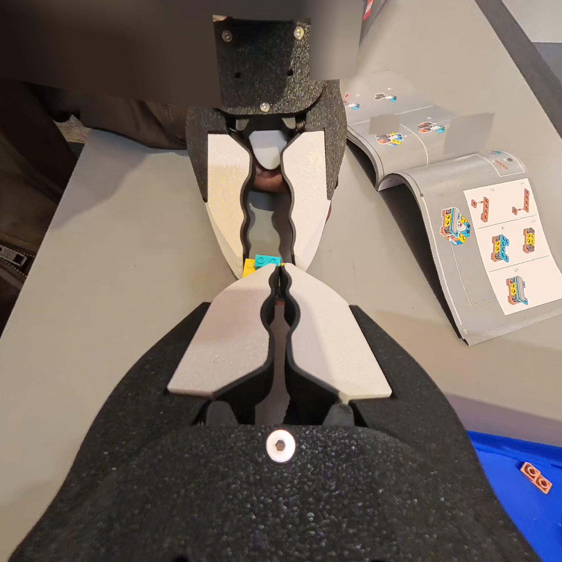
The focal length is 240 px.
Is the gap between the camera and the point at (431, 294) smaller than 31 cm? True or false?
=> true
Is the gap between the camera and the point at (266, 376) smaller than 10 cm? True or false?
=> true
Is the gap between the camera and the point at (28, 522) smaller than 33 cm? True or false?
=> true
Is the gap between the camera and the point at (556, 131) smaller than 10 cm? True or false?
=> false
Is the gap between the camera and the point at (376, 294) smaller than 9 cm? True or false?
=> false
